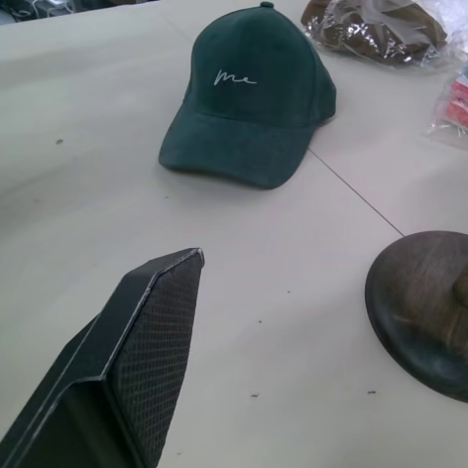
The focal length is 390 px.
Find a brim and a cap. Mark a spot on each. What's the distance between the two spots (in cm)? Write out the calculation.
Brim: at (260, 156), depth ≈ 41.4 cm
Cap: at (260, 96), depth ≈ 42.2 cm
Difference in the image plane ≈ 6.6 cm
Depth difference = 42.2 - 41.4 = 0.8 cm
Distance = sqrt(difference in the image plane^2 + depth difference^2) = sqrt(6.6^2 + 0.8^2) = 6.6 cm
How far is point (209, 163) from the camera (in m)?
0.393
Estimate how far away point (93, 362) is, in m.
0.058
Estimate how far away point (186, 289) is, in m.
0.088
